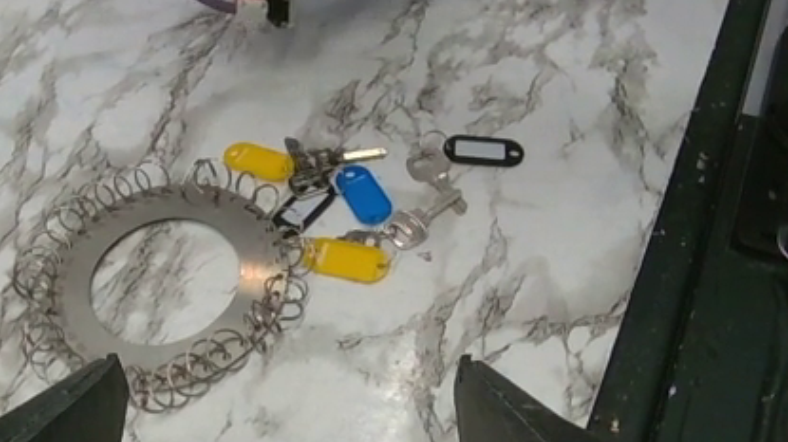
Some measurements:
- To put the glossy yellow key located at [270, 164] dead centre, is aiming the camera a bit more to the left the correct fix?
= yes
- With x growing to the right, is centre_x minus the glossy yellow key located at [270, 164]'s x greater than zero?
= yes
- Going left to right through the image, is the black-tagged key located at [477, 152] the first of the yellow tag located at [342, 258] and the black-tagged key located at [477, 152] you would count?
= no
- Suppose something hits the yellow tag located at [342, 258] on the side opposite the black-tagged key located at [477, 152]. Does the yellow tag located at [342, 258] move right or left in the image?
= right
